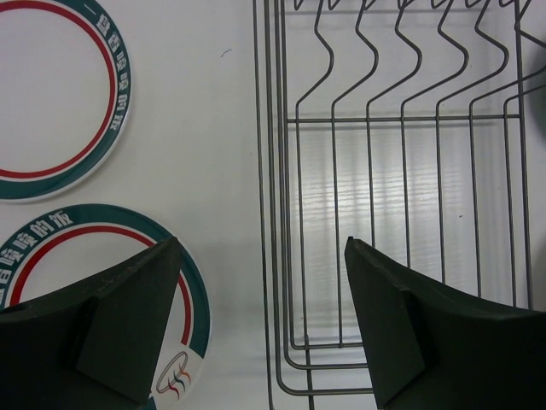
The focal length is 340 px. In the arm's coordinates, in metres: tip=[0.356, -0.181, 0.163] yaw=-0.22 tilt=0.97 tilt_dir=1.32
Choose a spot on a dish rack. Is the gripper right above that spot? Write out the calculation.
Dish rack: at (393, 104)
Where the gripper would land: (261, 242)
Error right in the picture ≈ 0.121 m
Error up in the picture ≈ 0.123 m
Picture right, in the arm's axes = (cos(yaw), sin(yaw)) = (cos(-0.22), sin(-0.22)) = (0.976, -0.218)
Picture up, in the arm's axes = (-sin(yaw), cos(yaw)) = (0.218, 0.976)
Move = error right · picture right + error up · picture up = 0.121 · (0.976, -0.218) + 0.123 · (0.218, 0.976) = (0.145, 0.094) m
Target = tip + move = (0.356, -0.181) + (0.145, 0.094) = (0.501, -0.087) m
Length of the move = √(0.145² + 0.094²) = 0.173 m
Lined up (within 0.02 m)? 0.173 ≥ 0.02, so no
